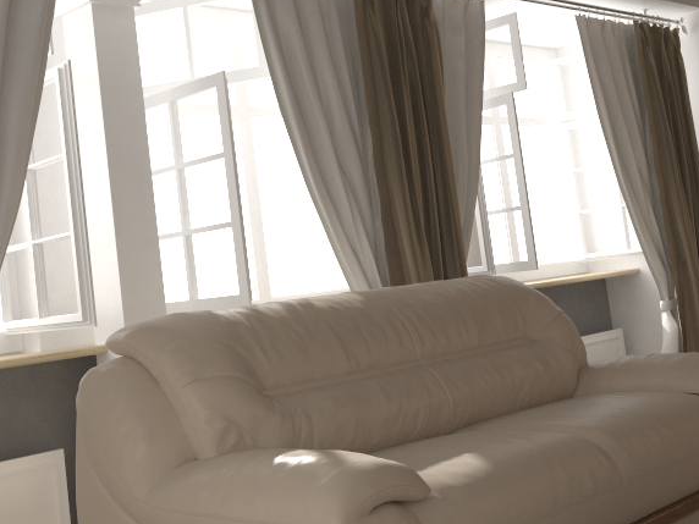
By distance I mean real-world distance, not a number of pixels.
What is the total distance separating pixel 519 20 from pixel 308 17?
228 centimetres

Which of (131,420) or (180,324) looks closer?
(131,420)

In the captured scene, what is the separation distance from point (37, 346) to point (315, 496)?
2.16 meters

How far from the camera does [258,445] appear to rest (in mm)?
2750

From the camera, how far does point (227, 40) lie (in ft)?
16.8

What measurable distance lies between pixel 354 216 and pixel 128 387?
1755 mm

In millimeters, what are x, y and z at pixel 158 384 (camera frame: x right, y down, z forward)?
(-501, 320, 2833)

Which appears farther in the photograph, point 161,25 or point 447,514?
point 161,25

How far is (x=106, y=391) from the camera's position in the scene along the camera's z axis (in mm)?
2805

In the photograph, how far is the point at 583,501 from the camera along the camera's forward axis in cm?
278

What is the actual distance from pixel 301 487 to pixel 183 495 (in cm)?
37

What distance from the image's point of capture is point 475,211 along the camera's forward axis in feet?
17.5

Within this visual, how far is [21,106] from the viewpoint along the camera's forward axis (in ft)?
10.8

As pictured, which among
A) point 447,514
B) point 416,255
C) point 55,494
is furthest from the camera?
point 416,255

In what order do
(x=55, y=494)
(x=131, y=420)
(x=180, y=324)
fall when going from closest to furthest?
1. (x=131, y=420)
2. (x=180, y=324)
3. (x=55, y=494)

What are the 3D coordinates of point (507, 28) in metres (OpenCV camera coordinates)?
(0.93, -1.38, 6.44)

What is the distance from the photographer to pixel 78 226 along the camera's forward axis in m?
3.60

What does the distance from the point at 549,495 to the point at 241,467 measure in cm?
76

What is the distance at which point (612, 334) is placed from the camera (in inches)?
274

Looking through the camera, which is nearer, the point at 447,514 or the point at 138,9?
the point at 447,514

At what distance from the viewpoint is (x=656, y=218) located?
6.36 metres

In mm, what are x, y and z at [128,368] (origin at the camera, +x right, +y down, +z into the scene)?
(-586, 283, 2865)

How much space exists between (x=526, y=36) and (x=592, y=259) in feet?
4.96
